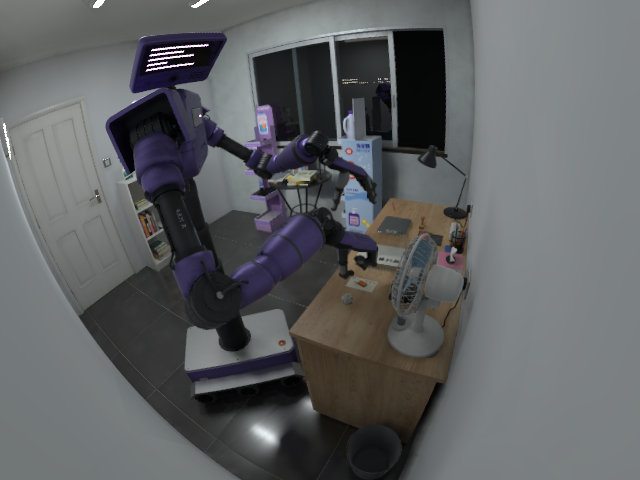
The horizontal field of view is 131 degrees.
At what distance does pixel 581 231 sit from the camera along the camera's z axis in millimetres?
136

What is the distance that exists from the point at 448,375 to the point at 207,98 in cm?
385.6

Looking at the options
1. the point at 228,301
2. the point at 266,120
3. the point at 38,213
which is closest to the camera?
the point at 228,301

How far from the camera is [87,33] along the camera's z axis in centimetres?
130.6

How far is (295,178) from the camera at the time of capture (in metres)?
2.566

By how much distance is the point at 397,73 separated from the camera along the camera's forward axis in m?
4.755

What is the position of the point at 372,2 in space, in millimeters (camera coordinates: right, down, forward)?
(476, -2152, 1868)

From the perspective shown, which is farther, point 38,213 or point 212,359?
point 38,213

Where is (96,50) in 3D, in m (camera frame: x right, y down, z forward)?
(-2.240, -1.900, 1.704)

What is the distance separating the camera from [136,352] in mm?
1772

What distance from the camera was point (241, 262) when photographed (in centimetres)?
280.5

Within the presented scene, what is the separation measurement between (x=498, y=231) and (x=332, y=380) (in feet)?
2.967

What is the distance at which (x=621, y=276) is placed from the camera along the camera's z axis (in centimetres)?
8.0

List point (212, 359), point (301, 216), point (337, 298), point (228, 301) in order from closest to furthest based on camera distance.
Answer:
point (228, 301)
point (301, 216)
point (337, 298)
point (212, 359)

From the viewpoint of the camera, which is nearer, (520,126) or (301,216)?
(520,126)

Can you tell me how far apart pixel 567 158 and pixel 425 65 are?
5.676m

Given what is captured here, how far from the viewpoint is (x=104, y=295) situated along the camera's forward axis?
241.7 cm

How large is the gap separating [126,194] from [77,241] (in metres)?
0.727

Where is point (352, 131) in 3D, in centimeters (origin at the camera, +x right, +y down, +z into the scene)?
(30.4, -101.4, 247.6)

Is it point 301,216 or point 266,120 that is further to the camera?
point 266,120

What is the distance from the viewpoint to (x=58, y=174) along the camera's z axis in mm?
1768

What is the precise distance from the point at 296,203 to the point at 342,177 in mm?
2284

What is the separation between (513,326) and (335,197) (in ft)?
3.427
